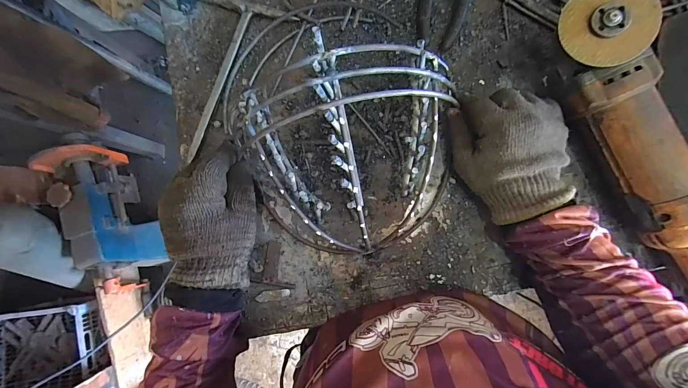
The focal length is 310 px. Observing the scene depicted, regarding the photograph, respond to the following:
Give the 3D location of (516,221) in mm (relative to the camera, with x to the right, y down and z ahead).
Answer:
(168, 26, 305)

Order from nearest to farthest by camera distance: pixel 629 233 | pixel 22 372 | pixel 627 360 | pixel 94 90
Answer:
1. pixel 627 360
2. pixel 629 233
3. pixel 94 90
4. pixel 22 372

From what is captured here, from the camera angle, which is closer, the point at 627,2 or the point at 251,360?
the point at 627,2

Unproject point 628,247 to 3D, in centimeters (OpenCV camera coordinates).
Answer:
(30.9, 5.9, 34.3)

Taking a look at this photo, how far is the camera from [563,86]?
0.32 m

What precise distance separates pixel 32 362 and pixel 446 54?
1.68 m

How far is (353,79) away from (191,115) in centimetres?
20.2

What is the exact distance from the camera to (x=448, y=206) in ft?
1.19

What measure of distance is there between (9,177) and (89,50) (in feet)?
1.35

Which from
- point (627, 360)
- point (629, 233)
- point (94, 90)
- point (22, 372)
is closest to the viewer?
point (627, 360)

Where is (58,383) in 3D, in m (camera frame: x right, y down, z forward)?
(-1.037, 0.688, 1.144)

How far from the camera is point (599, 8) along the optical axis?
10.78 inches

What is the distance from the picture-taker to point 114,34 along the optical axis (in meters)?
1.13

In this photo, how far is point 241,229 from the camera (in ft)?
1.03

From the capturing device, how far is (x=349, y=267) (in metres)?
0.36

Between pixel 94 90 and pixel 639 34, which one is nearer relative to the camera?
pixel 639 34

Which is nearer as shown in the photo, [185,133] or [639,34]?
[639,34]

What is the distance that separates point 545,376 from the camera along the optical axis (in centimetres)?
25.6

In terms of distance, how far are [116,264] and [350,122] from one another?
96.9 cm

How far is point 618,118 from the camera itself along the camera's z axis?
0.967 ft

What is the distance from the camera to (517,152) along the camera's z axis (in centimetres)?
28.8

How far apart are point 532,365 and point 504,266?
115 mm

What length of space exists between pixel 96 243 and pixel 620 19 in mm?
1158
